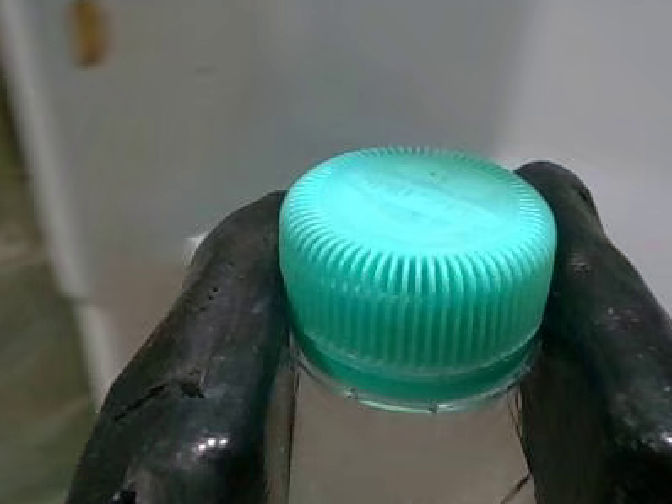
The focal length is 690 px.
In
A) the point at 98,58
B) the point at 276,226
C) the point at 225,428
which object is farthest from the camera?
the point at 98,58

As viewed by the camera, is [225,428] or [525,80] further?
[525,80]

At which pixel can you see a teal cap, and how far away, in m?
[417,270], 0.065 m

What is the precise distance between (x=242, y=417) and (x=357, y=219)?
0.078ft

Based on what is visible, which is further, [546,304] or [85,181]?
[85,181]

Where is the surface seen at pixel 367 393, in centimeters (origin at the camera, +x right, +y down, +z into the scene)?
(0.3, 1.5, 7.3)

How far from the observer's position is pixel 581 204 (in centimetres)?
8.2

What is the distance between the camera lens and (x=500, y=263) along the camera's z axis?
0.066m

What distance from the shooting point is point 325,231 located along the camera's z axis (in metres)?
0.071

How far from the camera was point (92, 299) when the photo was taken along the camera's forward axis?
17.7 cm

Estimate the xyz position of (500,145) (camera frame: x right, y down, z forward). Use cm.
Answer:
(4.4, -2.9, 17.8)

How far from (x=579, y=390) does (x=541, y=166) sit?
35mm

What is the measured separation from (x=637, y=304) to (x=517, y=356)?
1.4 centimetres

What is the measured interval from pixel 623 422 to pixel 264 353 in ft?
0.107

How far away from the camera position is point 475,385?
0.234ft

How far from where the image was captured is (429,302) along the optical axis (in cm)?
6.5

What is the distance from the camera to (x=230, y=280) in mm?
70

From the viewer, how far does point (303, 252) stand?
0.233 ft
